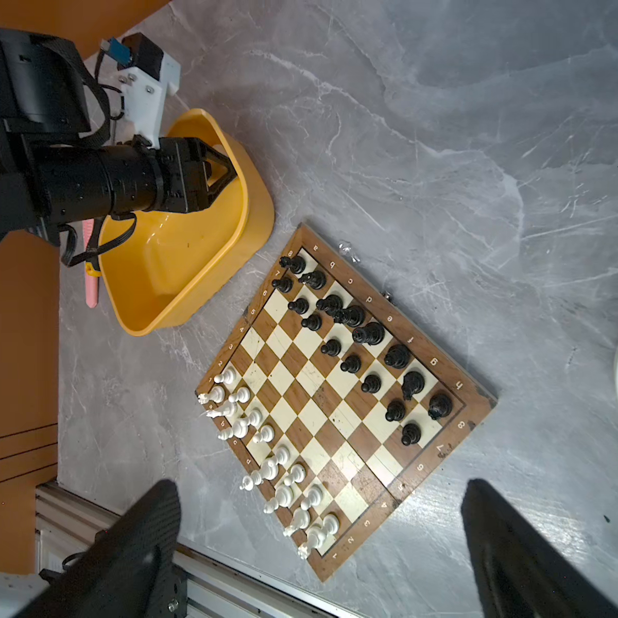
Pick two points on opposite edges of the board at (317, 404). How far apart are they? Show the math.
Real span: about 23.9 cm
Opposite edges: (234, 326), (411, 492)
Apparent span = sqrt((411 - 234)^2 + (492 - 326)^2) = 243 px
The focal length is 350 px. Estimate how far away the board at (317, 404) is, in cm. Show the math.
Depth = focal length * real span / apparent span = 350 * 23.9 / 243 = 34.4 cm
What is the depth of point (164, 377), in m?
0.486
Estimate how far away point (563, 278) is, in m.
0.264
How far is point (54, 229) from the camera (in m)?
0.283
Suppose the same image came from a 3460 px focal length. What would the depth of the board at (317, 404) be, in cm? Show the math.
Depth = focal length * real span / apparent span = 3460 * 23.9 / 243 = 340.3 cm
